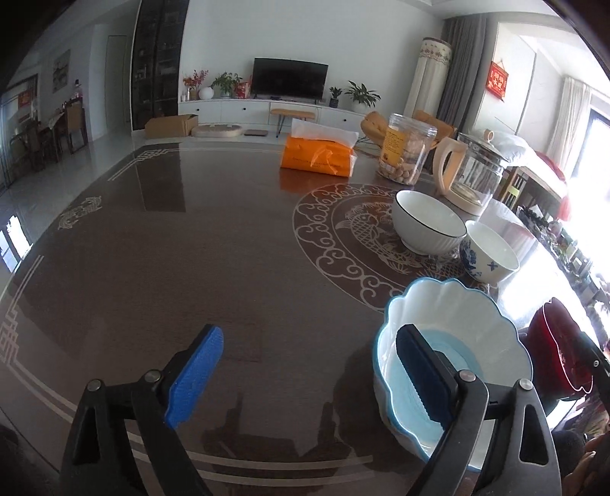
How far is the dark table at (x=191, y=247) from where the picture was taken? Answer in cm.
Its depth is about 24.8cm.

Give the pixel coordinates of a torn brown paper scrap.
The camera can't see the torn brown paper scrap from here.

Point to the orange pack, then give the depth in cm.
(x=317, y=156), 42.5cm

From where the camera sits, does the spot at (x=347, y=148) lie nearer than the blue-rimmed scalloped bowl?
no

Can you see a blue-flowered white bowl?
yes

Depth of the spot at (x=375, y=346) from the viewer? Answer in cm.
The depth is 13.8cm.

